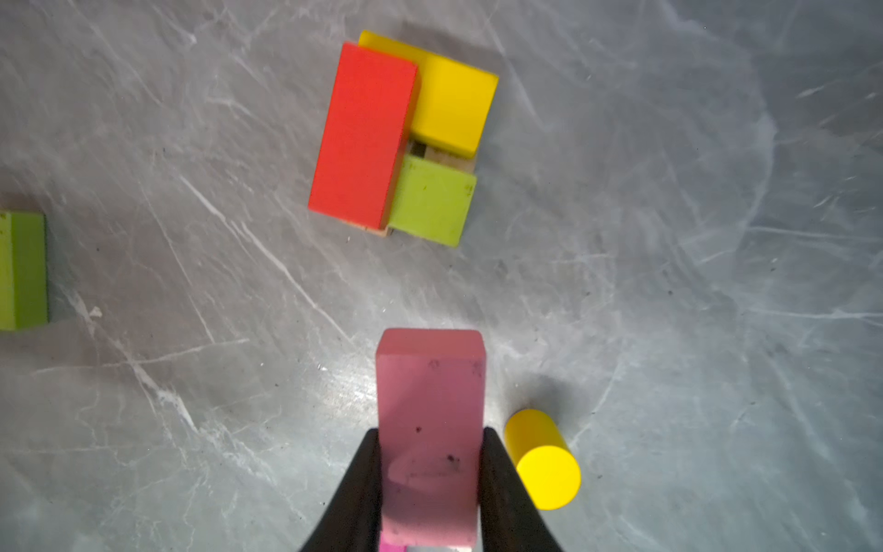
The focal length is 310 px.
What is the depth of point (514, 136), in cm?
15.8
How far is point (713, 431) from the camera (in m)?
0.167
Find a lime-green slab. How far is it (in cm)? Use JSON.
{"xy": [433, 190], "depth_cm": 13.2}
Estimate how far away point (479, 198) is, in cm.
16.1
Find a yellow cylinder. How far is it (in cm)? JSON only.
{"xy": [547, 466], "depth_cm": 14.2}
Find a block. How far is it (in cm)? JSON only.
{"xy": [430, 363], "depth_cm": 7.9}
